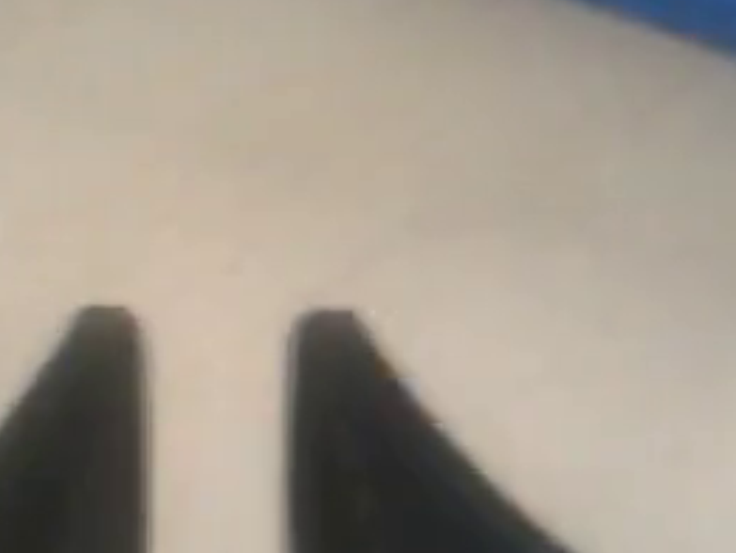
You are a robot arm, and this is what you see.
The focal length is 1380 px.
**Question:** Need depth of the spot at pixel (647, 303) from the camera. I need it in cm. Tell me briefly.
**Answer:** Somewhere near 20.1 cm.

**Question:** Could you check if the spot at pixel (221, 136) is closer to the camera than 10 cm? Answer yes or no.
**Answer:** no

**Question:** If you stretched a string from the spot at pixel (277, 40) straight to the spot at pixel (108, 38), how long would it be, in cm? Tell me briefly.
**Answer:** Straight line: 2.2 cm.

